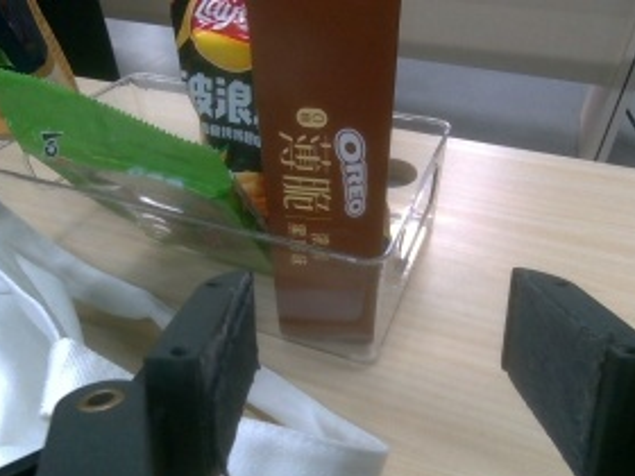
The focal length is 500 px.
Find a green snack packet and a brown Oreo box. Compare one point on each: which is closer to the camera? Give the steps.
Green snack packet: pixel (153, 175), depth ≈ 20.7 cm
Brown Oreo box: pixel (323, 41), depth ≈ 17.0 cm
Comparison: 17.0 < 20.7
Closer: brown Oreo box
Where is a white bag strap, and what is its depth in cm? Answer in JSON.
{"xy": [307, 463], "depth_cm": 15.5}
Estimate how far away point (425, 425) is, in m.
0.247
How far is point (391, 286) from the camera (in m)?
0.255
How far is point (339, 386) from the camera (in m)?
0.265
